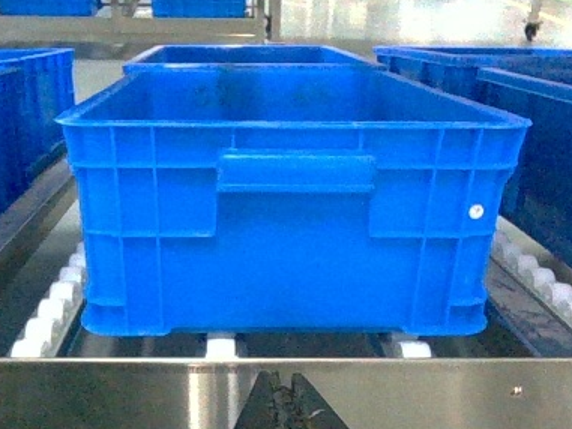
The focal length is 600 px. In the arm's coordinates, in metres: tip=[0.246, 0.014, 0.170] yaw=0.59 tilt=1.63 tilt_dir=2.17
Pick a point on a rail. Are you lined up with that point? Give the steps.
Rail: pixel (41, 410)
Going straight down, the gripper lands at: (285, 420)
Offset right in the picture: about -0.141 m
Offset up in the picture: about 0.255 m
Picture right, in the arm's axes = (cos(yaw), sin(yaw)) = (cos(0.59), sin(0.59)) = (0.831, 0.556)
Picture up, in the arm's axes = (-sin(yaw), cos(yaw)) = (-0.556, 0.831)
Move = offset right * picture right + offset up * picture up = -0.141 * (0.831, 0.556) + 0.255 * (-0.556, 0.831) = (-0.259, 0.134) m
Target = tip + move = (0.246, 0.014) + (-0.259, 0.134) = (-0.013, 0.148) m
Length of the move = sqrt((-0.259)^2 + 0.134^2) = 0.292 m
Lined up (within 0.02 m)? 0.292 >= 0.02, so no
